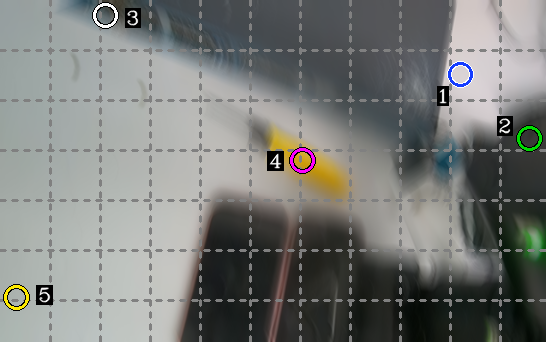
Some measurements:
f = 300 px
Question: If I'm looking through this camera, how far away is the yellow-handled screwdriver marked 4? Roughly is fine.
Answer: 12 in.

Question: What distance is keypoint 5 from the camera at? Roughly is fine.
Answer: 10 in.

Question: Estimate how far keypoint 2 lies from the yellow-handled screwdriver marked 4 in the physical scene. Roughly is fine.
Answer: 8 in.

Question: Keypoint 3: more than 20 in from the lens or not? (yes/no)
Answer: No.

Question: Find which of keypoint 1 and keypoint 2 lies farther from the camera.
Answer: Keypoint 1.

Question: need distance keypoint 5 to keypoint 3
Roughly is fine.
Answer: 9 in.

